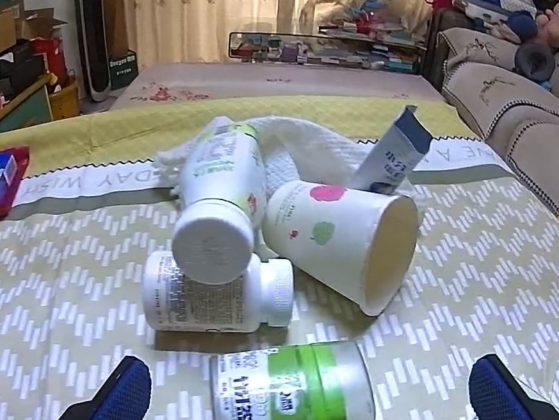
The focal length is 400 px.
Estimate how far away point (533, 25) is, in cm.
171.0
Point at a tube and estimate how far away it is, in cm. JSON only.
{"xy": [391, 158], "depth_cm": 21.7}
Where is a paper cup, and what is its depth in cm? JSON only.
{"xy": [346, 242], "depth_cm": 21.1}
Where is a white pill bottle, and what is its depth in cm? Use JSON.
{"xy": [213, 294], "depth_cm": 20.1}
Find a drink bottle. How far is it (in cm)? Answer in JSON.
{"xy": [221, 197], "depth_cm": 19.2}
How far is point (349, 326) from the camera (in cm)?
24.1
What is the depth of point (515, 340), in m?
0.24
